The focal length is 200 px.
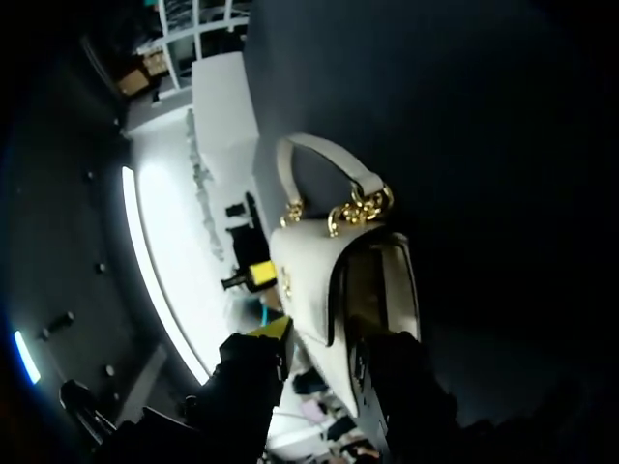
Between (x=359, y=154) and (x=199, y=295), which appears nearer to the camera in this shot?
(x=359, y=154)

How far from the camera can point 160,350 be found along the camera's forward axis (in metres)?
2.050

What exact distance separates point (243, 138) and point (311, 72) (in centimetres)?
31.9

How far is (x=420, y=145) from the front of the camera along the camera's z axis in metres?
0.078

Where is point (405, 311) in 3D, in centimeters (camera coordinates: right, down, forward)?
(5.1, 4.3, 11.0)

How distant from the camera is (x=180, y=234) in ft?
6.520

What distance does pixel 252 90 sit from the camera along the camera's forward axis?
34.7 centimetres

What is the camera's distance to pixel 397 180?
0.331ft

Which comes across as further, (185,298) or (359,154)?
(185,298)

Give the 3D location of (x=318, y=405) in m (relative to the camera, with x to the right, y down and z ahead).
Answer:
(-0.022, 3.410, 3.216)

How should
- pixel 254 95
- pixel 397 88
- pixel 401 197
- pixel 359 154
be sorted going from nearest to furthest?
1. pixel 397 88
2. pixel 401 197
3. pixel 359 154
4. pixel 254 95

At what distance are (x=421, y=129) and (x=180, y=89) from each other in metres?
3.707

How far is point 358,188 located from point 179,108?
354.6 centimetres

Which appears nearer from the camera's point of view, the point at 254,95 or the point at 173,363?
the point at 254,95

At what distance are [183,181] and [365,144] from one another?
2.697 meters

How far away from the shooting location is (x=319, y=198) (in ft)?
0.680

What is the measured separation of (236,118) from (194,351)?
9.675 ft

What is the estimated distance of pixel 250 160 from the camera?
55.6 centimetres

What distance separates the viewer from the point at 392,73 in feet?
0.234

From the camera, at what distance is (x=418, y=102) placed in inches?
2.67

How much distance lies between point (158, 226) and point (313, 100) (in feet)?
8.946

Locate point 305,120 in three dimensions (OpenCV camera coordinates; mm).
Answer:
(-14, -118, 178)

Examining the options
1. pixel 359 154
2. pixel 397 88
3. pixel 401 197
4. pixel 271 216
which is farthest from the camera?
pixel 271 216
